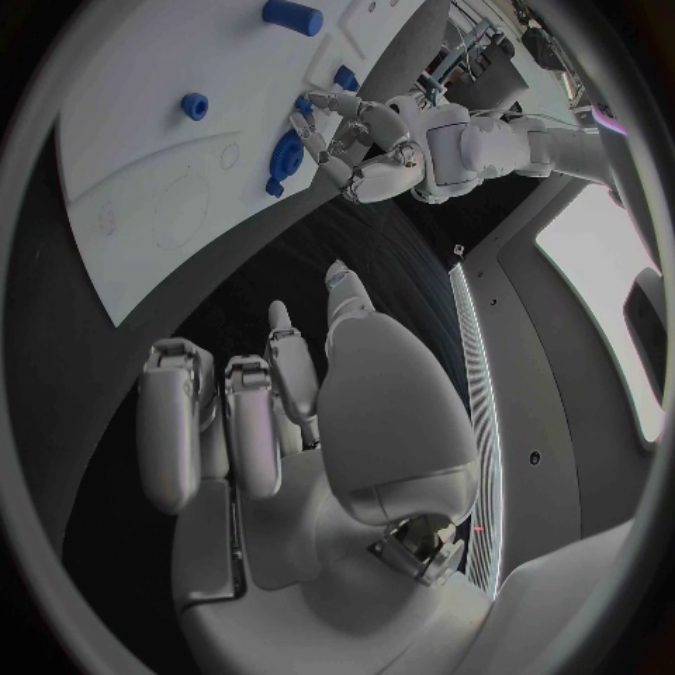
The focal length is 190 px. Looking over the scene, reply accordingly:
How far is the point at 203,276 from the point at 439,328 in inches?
71.88

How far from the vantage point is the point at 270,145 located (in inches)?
6.70

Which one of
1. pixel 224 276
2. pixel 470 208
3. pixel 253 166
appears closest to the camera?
pixel 253 166

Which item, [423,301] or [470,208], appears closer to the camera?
[423,301]

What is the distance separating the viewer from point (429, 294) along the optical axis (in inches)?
69.31

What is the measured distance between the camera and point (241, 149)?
0.14 meters

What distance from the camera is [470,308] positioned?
195.9cm

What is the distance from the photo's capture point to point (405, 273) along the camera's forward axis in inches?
62.44

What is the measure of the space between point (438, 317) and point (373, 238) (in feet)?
2.91

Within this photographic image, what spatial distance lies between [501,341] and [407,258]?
1137mm

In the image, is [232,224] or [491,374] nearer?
[232,224]

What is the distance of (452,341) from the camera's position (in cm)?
171.5

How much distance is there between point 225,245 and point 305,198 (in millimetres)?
260

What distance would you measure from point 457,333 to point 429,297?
0.58m

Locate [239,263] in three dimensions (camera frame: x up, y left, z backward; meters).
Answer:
(0.108, 0.171, -0.316)

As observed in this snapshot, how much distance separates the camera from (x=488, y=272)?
1.93 m

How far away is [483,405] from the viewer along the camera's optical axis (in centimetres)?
124.6

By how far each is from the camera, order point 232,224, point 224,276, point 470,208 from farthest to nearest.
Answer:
point 470,208 → point 224,276 → point 232,224

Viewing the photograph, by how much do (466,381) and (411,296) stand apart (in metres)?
0.89

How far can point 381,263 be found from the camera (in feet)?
4.50

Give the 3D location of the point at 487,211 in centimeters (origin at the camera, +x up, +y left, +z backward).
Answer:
(146.0, -225.1, -198.6)

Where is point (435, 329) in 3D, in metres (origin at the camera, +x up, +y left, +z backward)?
(0.051, -0.918, -1.551)

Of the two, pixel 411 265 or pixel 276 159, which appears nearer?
pixel 276 159
